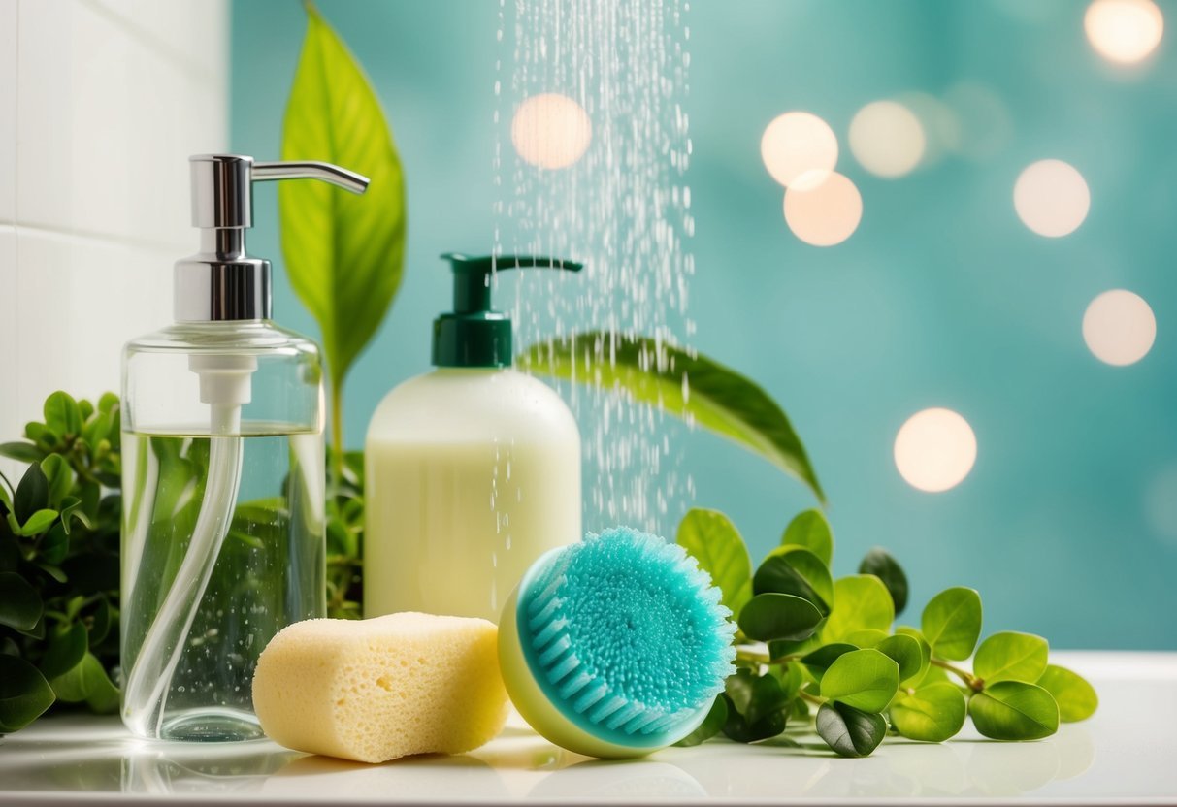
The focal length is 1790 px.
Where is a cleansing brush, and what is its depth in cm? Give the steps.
Position in the image: (614, 645)
Endpoints: (504, 675), (730, 612)
Apparent size = sqrt((730 - 504)^2 + (675 - 612)^2) = 235 px
Physical size ≈ 7.1 cm
Distance = focal length * physical size / apparent size = 1790 * 7.1 / 235 = 54.1 cm
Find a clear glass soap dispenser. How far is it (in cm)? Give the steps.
Position in the image: (220, 474)
Endpoints: (197, 738), (248, 159)
Apparent size = sqrt((248 - 197)^2 + (738 - 159)^2) = 581 px
Physical size ≈ 18.9 cm
Distance = focal length * physical size / apparent size = 1790 * 18.9 / 581 = 58.2 cm
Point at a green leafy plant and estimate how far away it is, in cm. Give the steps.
Position in the image: (866, 651)
Endpoints: (678, 541), (1084, 718)
Apparent size = sqrt((1084 - 678)^2 + (718 - 541)^2) = 443 px
Physical size ≈ 14.6 cm
Distance = focal length * physical size / apparent size = 1790 * 14.6 / 443 = 59.0 cm
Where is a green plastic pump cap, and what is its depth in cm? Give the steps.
Position in the image: (475, 312)
Endpoints: (446, 366), (514, 255)
Apparent size = sqrt((514 - 446)^2 + (366 - 255)^2) = 130 px
Physical size ≈ 4.6 cm
Distance = focal length * physical size / apparent size = 1790 * 4.6 / 130 = 63.3 cm
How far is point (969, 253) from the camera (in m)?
0.845
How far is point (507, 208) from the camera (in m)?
0.836
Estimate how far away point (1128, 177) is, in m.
0.838
